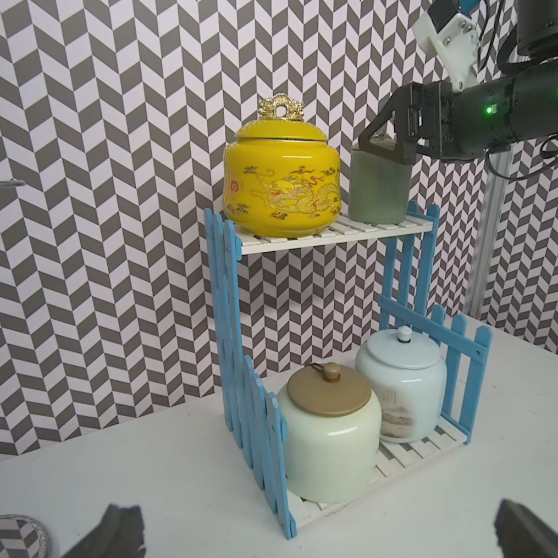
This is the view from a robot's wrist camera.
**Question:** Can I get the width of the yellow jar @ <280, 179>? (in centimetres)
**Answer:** About 12.1 cm.

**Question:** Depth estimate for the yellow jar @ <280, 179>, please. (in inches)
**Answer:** About 14.3 in.

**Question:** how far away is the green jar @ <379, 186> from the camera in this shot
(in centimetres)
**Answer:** About 46.6 cm.

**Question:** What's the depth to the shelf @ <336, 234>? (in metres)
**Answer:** About 0.433 m.

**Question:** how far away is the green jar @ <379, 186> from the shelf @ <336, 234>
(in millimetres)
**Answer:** About 92 mm.

